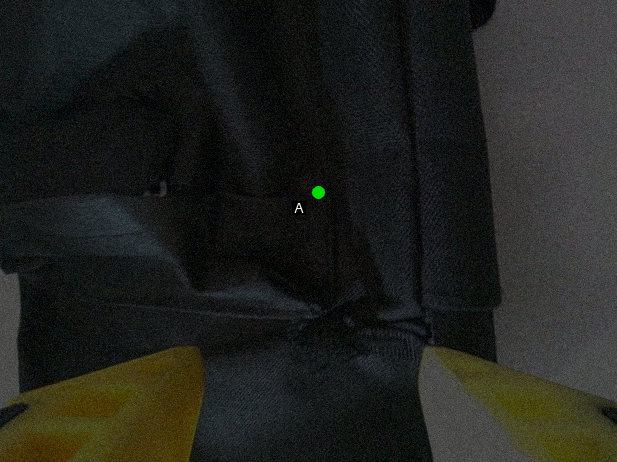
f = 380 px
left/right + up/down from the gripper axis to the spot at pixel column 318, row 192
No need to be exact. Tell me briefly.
Approximately 2 millimeters right and 24 millimeters up.
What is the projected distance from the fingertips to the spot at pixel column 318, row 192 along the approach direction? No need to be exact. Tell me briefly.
58 millimeters or so.
